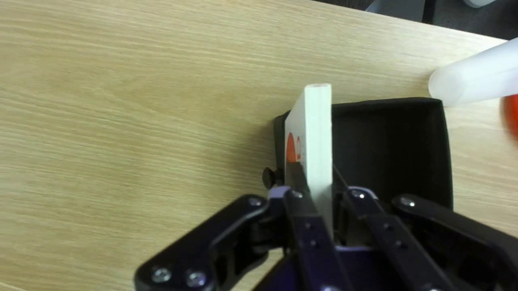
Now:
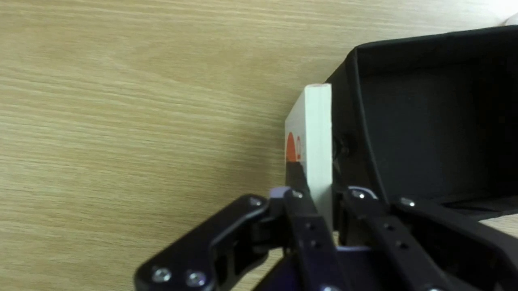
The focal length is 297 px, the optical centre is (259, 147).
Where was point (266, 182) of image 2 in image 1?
[222, 196]
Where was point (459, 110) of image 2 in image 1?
[378, 146]
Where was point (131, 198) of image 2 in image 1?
[119, 202]
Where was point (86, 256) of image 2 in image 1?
[86, 242]
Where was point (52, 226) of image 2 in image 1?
[59, 220]
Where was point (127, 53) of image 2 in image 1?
[114, 85]
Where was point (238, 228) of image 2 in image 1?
on the gripper
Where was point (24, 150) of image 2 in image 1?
[35, 162]
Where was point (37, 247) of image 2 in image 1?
[49, 234]
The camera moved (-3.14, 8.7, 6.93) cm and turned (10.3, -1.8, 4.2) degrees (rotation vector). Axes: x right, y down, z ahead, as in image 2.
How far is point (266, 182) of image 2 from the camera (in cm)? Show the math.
In image 1: (222, 196)
Lens distortion: small
Corrected for the turn = (222, 196) rotated by (-10.3, 1.8, -4.2) degrees = (236, 255)
Parallax in y = 255 - 182 = 73 px
Pixels from centre = 255 - 147 = 108 px
Depth = (focal length · move down - pixels from centre · move ahead) / parallax = (297 · 8.7 - 108 · 6.93) / 73 = (2583.9 - 748.44) / 73 = 1835.46 / 73 = 25.1 cm
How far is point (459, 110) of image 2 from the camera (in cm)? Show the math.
In image 1: (378, 146)
Lens distortion: small
Corrected for the turn = (378, 146) rotated by (-10.3, 1.8, -4.2) degrees = (392, 191)
Parallax in y = 191 - 110 = 81 px
Pixels from centre = 191 - 147 = 44 px
Depth = (focal length · move down - pixels from centre · move ahead) / parallax = (297 · 8.7 - 44 · 6.93) / 81 = (2583.9 - 304.92) / 81 = 2278.98 / 81 = 28.1 cm
